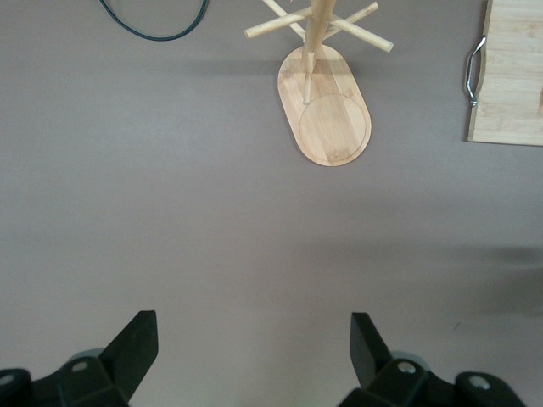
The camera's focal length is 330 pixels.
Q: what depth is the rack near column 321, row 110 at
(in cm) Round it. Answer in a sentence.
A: The camera sees the rack near column 321, row 110 at a depth of 59 cm.
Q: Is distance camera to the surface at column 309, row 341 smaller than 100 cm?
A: Yep
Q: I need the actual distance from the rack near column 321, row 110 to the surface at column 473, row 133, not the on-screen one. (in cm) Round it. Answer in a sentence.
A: In the real scene, the rack near column 321, row 110 and the surface at column 473, row 133 are separated by 27 cm, point to point.
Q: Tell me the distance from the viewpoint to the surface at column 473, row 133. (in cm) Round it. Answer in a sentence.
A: The surface at column 473, row 133 appears at a camera distance of 58 cm.
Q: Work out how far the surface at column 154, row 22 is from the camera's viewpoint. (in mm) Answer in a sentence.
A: The surface at column 154, row 22 is at a depth of 582 mm.
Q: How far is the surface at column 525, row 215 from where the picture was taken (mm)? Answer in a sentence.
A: From where the picture was taken, the surface at column 525, row 215 is about 615 mm away.
